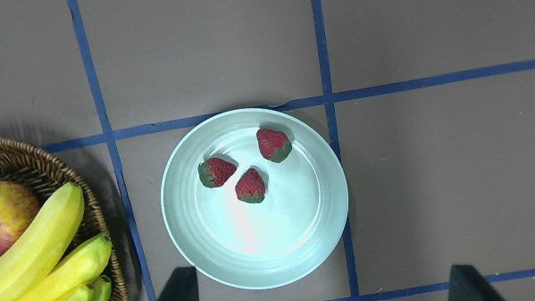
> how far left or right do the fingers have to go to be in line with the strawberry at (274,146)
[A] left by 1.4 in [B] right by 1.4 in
A
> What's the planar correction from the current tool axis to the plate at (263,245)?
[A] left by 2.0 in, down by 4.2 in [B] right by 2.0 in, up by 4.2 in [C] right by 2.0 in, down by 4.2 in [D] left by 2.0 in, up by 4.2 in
A
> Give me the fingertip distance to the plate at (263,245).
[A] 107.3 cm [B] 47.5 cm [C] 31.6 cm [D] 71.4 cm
C
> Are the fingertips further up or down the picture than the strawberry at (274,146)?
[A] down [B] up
A
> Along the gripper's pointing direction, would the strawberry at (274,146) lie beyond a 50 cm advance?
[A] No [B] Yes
A
